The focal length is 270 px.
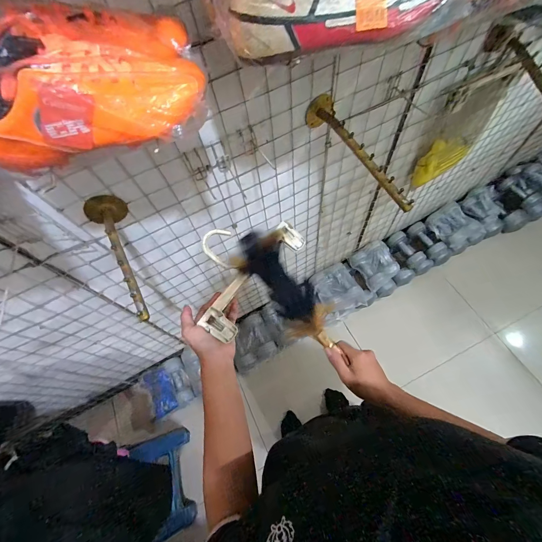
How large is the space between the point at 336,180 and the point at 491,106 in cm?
53.3

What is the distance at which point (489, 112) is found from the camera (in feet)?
2.800

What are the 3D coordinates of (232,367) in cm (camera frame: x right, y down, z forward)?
(-5.9, 14.9, 41.4)

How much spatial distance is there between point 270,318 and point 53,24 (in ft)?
3.763

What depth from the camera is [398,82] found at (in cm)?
63.0

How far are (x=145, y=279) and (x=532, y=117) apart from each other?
1639 mm

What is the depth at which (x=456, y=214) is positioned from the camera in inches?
56.26

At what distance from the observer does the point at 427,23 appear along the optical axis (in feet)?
1.032

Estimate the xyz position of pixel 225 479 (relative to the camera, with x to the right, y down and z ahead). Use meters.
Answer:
(-0.059, 0.274, 0.352)

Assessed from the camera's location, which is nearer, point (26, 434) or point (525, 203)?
point (26, 434)

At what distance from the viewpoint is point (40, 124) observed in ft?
0.819

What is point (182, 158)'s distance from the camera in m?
0.534

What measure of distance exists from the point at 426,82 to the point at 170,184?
0.690 meters

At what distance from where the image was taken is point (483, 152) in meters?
1.193

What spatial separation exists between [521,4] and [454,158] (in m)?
0.605

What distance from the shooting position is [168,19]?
0.312 metres

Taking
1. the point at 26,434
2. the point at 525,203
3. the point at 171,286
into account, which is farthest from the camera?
the point at 525,203

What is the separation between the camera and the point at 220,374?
1.315 ft

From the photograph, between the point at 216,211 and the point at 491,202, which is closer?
the point at 216,211

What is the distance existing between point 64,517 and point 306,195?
0.980m

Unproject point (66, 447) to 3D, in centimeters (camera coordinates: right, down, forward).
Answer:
(-48.2, 41.6, 63.1)

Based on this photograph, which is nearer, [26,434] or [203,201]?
[203,201]

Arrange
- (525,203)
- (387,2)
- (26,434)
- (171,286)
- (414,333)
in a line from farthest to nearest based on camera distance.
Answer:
(414,333), (525,203), (26,434), (171,286), (387,2)
